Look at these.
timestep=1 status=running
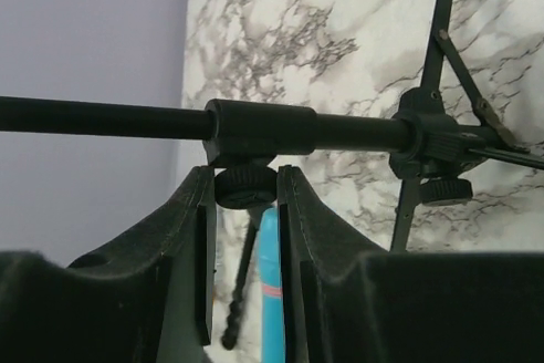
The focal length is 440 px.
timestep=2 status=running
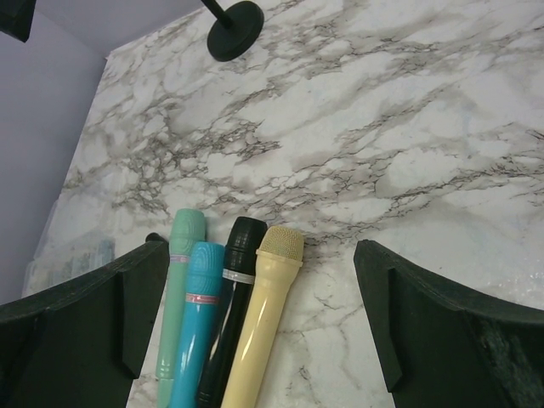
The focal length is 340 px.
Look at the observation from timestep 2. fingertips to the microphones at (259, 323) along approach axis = 4.1 centimeters
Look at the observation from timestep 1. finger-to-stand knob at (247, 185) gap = 1.2 centimeters
